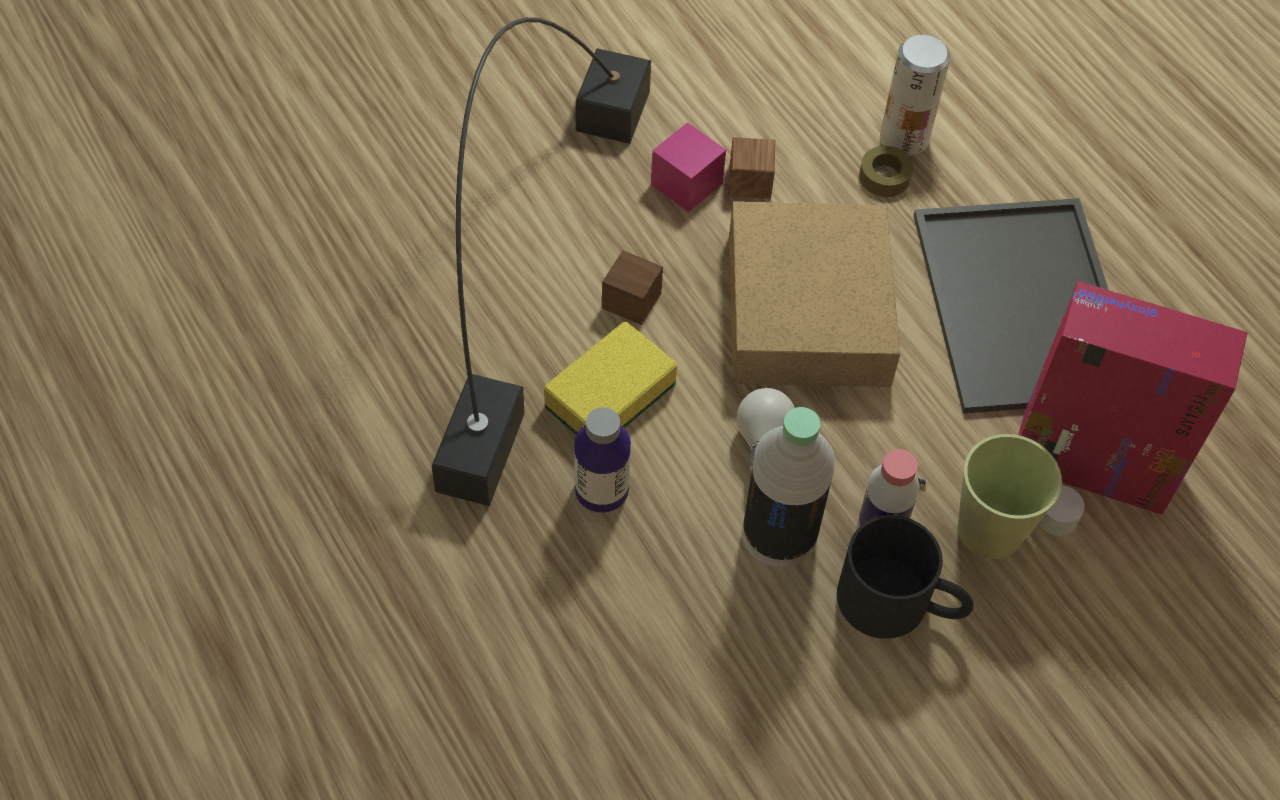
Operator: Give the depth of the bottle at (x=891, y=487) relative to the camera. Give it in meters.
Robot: Roughly 1.49m
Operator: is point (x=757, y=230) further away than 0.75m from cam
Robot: Yes
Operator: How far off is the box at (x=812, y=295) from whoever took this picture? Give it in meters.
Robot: Roughly 1.65m
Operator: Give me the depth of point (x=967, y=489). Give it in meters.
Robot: Roughly 1.49m
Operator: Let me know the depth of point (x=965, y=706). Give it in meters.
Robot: Roughly 1.49m
